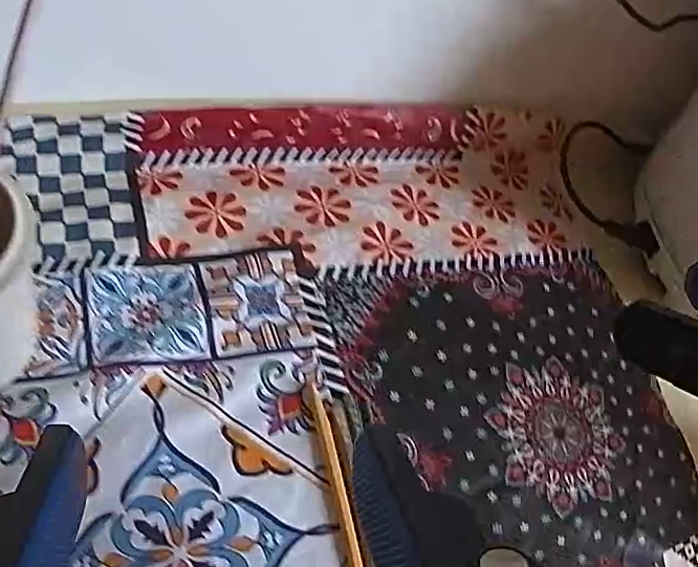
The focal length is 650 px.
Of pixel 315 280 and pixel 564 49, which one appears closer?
pixel 315 280

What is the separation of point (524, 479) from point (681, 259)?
0.757ft

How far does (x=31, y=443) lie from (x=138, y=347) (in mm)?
78

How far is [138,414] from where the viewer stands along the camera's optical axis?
0.31 metres

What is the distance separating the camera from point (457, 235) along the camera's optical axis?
1.526 feet

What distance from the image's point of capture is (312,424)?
13.52 inches

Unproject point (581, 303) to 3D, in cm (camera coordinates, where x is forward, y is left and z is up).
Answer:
(46.6, -17.7, -1.5)

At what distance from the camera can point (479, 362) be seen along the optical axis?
404 millimetres

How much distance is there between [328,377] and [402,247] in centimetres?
11.9

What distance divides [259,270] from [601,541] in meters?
0.27

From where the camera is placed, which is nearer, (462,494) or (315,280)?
(462,494)

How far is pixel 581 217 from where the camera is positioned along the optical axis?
0.53 m

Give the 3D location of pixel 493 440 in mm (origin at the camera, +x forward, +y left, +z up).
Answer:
(373, -89, -93)

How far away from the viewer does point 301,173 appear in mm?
453

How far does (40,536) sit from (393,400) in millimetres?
296

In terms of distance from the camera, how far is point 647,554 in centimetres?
35.6

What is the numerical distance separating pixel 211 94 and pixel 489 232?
0.23 m

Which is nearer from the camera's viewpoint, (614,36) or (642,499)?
(642,499)

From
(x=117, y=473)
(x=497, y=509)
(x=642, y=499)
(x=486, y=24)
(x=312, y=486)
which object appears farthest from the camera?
(x=486, y=24)

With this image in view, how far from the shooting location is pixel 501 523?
34.3 cm

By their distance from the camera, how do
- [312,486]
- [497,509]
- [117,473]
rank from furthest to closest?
[497,509]
[312,486]
[117,473]

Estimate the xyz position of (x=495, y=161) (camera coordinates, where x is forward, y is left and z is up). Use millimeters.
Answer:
(525, -125, 100)

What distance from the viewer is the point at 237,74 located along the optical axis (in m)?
0.40
